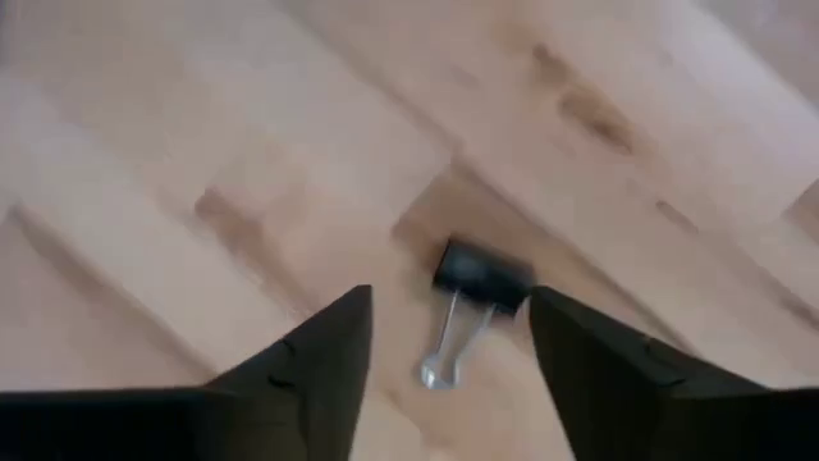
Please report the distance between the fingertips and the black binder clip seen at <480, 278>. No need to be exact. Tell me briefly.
It measures 0.04 metres.
